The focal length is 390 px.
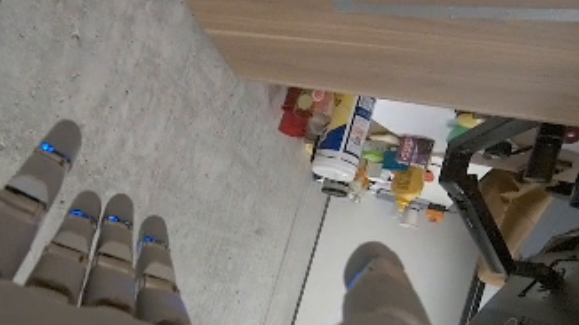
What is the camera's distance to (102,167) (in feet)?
1.567

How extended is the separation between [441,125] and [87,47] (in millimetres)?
971

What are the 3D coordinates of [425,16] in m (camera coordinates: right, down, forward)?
(0.140, -0.146, 0.519)

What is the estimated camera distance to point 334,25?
571mm

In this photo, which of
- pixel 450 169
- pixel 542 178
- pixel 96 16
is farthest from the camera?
pixel 450 169

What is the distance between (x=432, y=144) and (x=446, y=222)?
3.768ft

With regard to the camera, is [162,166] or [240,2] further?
[162,166]

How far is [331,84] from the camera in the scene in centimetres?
74.0

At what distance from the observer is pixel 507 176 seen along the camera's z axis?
1566 mm

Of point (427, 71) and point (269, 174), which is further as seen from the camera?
point (269, 174)

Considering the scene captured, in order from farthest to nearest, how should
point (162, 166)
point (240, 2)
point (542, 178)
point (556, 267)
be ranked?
point (556, 267) > point (542, 178) > point (162, 166) > point (240, 2)

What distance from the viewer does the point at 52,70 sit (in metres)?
0.379

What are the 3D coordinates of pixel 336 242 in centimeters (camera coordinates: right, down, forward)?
(25.6, 44.4, 244.0)

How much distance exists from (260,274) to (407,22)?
1046 millimetres

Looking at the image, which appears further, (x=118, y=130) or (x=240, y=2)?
(x=240, y=2)

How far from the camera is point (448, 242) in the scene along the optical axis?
91.01 inches

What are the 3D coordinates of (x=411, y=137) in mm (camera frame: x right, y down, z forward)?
(336, -58, 1315)

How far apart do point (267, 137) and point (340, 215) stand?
1437 mm

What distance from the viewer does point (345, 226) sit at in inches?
96.53

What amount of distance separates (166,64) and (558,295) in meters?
0.935

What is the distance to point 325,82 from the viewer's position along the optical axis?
0.737 meters

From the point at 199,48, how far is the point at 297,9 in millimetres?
200

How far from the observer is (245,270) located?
1.220 metres
